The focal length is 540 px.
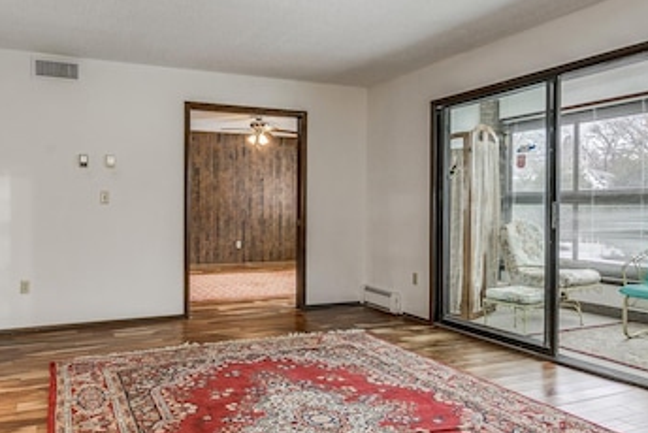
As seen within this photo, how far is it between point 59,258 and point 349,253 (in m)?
2.99

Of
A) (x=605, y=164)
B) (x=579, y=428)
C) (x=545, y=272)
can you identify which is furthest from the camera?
(x=605, y=164)

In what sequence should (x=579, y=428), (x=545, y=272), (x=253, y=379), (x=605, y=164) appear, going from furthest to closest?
(x=605, y=164) > (x=545, y=272) > (x=253, y=379) > (x=579, y=428)

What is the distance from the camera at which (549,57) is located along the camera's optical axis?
397 cm

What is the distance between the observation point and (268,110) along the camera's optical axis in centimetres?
554

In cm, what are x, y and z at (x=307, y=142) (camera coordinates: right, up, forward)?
(-18, 80, 576)

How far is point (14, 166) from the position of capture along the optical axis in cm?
445

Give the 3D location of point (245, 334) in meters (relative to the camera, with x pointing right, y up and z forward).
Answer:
(-0.68, -1.01, 4.54)

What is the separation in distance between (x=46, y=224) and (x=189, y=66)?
1955 millimetres

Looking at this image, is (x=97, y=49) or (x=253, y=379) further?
(x=97, y=49)

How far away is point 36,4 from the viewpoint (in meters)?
3.47

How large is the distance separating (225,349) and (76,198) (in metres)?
2.00

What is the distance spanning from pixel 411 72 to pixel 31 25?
11.2 feet

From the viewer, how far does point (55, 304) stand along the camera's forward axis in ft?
15.1

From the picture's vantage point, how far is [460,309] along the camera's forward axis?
4.96 metres

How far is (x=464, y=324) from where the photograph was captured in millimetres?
4850

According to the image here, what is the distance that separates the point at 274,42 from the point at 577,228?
123 inches

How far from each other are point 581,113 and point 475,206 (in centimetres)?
123

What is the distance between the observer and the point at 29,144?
451 cm

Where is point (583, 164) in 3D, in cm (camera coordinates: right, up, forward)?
(235, 47, 502)

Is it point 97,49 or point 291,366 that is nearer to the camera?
point 291,366

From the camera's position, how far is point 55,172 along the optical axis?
460cm
